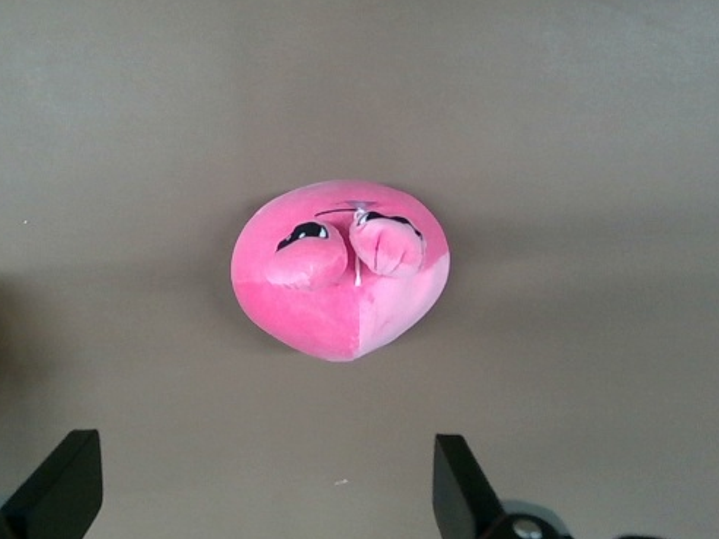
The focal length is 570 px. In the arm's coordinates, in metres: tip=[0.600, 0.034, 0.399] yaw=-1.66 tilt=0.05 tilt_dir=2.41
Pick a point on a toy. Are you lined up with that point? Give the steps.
Toy: pixel (341, 263)
Where the gripper would land: (302, 278)
Error right in the image ≈ 0.027 m
Error up in the image ≈ 0.009 m
Image right, in the arm's axes = (cos(yaw), sin(yaw)) = (cos(-1.66), sin(-1.66)) = (-0.089, -0.996)
Image up, in the arm's axes = (-sin(yaw), cos(yaw)) = (0.996, -0.089)
Move = error right × image right + error up × image up = 0.027 × (-0.089, -0.996) + 0.009 × (0.996, -0.089) = (0.007, -0.028) m
Goal = tip + move = (0.600, 0.034) + (0.007, -0.028) = (0.607, 0.006) m
Length of the move = √(0.007² + (-0.028)²) = 0.029 m
Lined up (within 0.02 m)? 0.029 ≥ 0.02, so no
